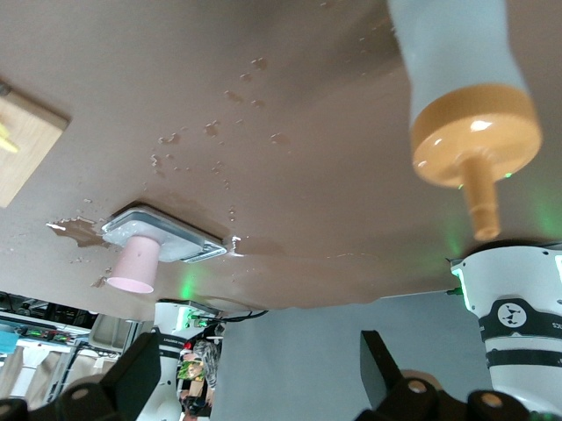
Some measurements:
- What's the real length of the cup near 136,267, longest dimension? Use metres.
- I'd put the cup near 136,267 at 0.10 metres.
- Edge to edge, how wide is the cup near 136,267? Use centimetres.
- Approximately 6 centimetres.
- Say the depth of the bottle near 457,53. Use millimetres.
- The camera is 184 millimetres from the bottle near 457,53.
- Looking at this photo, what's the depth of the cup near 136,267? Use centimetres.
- 56 centimetres, roughly.
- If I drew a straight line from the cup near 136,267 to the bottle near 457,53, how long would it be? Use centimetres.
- Straight line: 54 centimetres.
